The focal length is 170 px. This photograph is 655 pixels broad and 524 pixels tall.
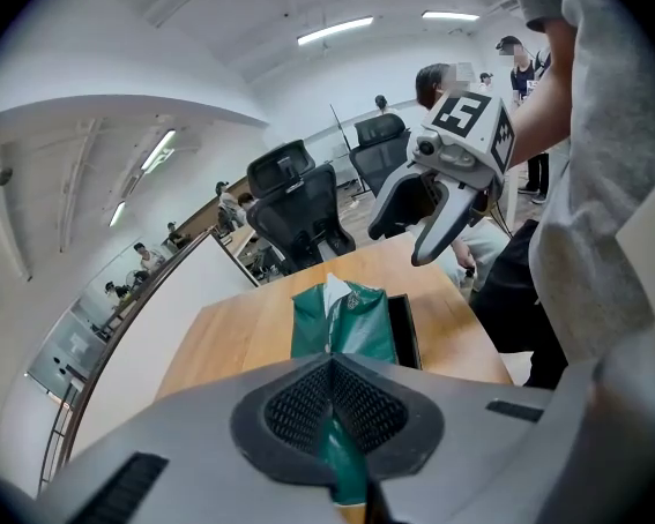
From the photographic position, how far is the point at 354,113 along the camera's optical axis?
10.280ft

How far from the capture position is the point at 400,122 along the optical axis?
878 millimetres

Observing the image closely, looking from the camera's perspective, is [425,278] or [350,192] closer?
[425,278]

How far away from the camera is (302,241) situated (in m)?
1.011

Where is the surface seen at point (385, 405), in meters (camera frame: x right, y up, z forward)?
(0.026, -0.064, 0.062)

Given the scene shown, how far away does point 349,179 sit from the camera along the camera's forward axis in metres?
3.805

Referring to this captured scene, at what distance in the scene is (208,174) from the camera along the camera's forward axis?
12.512ft

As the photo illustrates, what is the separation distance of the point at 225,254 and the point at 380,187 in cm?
109.4

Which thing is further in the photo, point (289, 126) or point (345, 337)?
point (289, 126)

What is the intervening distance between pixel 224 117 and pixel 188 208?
346.4 cm

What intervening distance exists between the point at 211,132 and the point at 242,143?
0.884 meters

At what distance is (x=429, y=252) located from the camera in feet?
0.519

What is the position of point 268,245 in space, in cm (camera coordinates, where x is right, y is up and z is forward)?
(-39.2, 11.3, 112.6)

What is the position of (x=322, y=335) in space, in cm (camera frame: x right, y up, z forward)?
(-0.3, -5.5, 12.5)

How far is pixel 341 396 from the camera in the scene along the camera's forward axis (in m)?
0.091

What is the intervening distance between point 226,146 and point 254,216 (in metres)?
4.366

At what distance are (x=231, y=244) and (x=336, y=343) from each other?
1.770 m

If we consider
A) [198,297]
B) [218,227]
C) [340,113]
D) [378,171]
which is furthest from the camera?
[218,227]

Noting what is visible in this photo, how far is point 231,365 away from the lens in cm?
41.4

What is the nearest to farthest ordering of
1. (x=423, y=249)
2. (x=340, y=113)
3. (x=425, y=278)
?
(x=423, y=249) < (x=425, y=278) < (x=340, y=113)

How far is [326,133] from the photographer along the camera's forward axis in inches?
134.10

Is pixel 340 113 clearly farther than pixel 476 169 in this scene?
Yes

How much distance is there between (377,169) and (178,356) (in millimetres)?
1419
